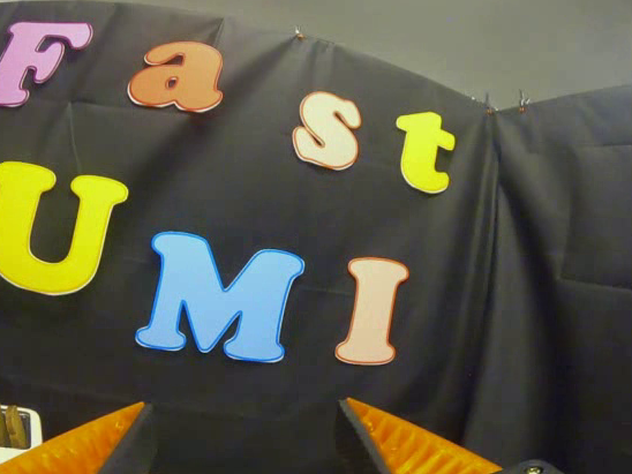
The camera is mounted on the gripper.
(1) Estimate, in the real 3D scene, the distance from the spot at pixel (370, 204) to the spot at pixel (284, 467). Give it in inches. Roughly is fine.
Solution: About 32 inches.
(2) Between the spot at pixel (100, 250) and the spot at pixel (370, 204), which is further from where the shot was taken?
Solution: It's the spot at pixel (370, 204).
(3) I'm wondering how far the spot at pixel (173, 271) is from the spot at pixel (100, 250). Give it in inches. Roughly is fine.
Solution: About 7 inches apart.
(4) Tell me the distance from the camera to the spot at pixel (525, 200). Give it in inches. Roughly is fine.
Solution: Somewhere near 37 inches.
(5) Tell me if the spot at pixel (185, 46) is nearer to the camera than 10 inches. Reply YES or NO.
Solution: NO
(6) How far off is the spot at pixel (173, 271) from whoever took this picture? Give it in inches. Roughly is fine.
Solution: Its depth is about 29 inches.
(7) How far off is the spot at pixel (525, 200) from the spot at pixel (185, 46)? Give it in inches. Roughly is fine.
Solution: My estimate is 40 inches.
